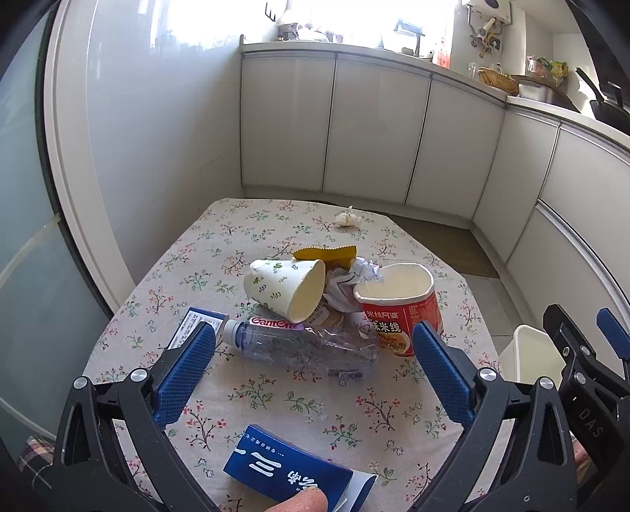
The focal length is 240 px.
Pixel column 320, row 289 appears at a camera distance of 12 in.
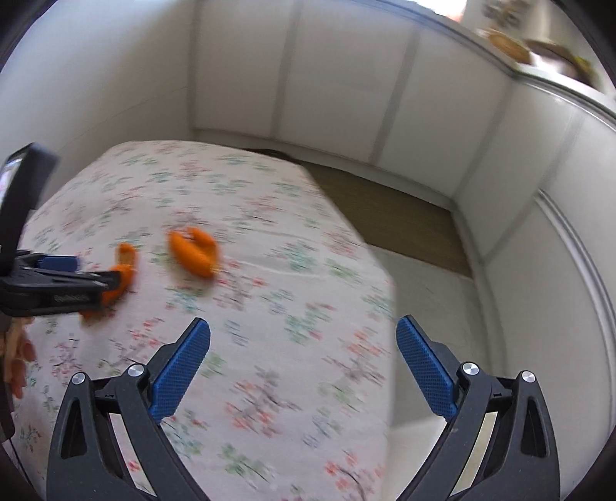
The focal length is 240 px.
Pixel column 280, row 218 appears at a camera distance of 12 in.
